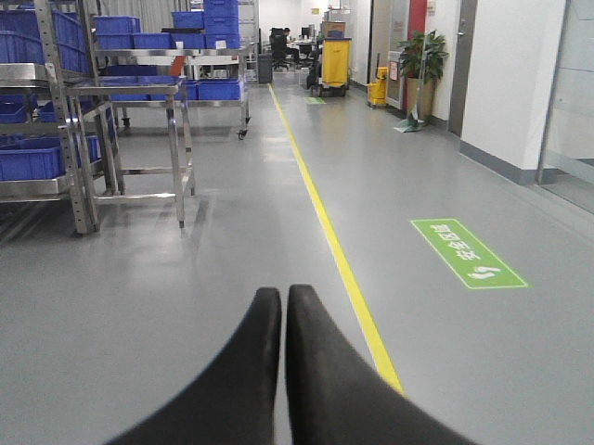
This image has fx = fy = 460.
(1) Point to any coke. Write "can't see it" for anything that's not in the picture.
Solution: can't see it
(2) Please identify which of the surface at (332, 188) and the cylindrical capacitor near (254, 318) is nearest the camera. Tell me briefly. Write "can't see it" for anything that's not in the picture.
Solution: can't see it
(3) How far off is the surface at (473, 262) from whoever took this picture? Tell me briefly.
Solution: From where the picture was taken, the surface at (473, 262) is about 2.14 m away.
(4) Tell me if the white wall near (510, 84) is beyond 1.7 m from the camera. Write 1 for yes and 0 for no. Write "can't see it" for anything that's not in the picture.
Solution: 1
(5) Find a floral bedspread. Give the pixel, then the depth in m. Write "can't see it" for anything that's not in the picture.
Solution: can't see it
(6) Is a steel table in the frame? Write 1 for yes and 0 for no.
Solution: 1
